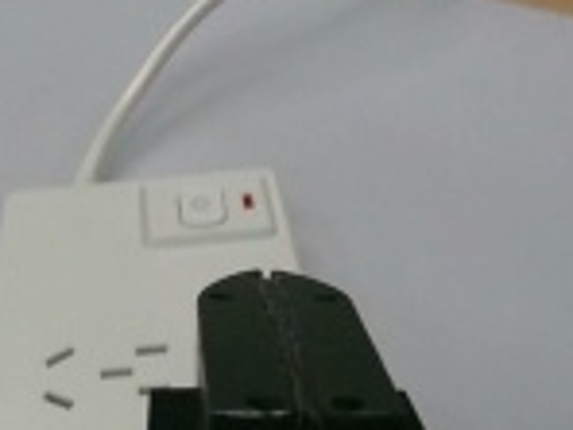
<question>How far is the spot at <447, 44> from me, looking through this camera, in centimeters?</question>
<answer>37.2 cm</answer>
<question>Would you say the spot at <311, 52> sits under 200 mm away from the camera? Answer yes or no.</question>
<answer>no</answer>
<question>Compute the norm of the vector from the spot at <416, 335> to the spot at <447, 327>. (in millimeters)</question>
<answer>10 mm</answer>
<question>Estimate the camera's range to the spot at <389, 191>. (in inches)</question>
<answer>11.6 in</answer>
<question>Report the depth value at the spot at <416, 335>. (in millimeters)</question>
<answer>247 mm</answer>
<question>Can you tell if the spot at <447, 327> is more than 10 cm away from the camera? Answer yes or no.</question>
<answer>yes</answer>
